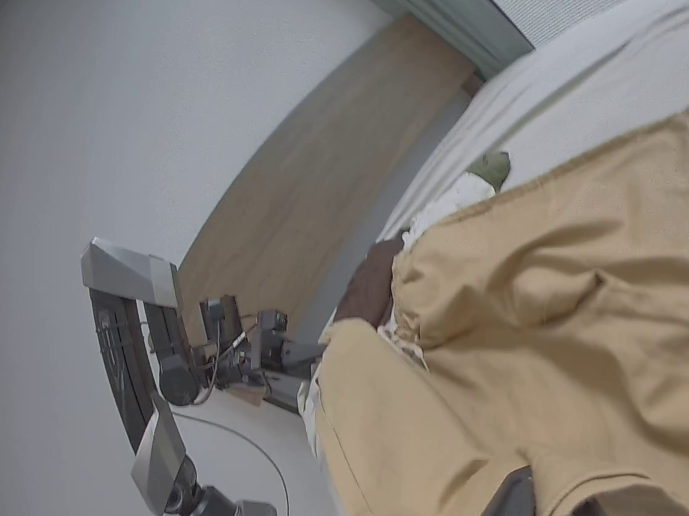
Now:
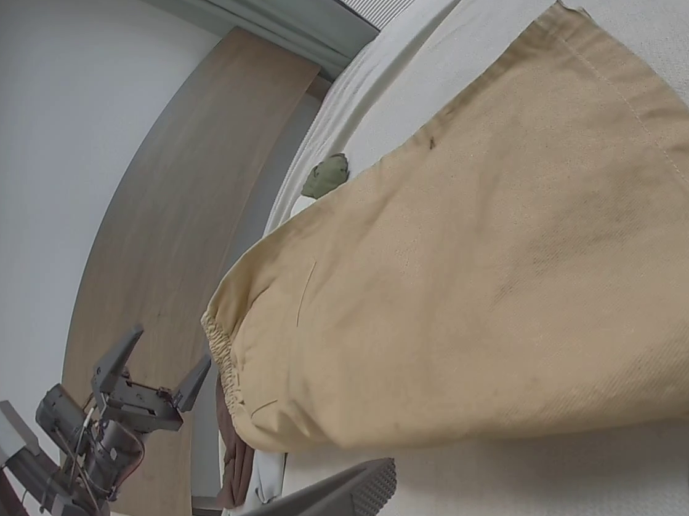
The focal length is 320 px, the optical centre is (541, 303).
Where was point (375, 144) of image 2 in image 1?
[536, 156]
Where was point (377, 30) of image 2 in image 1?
[530, 45]
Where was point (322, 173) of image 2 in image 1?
[491, 162]
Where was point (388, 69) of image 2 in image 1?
[550, 95]
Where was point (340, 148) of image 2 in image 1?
[499, 146]
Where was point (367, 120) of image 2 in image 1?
[528, 131]
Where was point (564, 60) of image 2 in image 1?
[686, 139]
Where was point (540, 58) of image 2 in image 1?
[672, 132]
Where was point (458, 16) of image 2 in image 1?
[614, 69]
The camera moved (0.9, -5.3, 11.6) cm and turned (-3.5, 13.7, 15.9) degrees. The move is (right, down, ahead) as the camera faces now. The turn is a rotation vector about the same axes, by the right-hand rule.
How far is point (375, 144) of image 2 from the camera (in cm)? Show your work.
Match in image 1: (536, 156)
Lens distortion: too large to triangulate
Depth ≈ 32.1 cm
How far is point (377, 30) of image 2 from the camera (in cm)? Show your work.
Match in image 1: (530, 45)
Lens distortion: too large to triangulate
Depth ≈ 82.5 cm
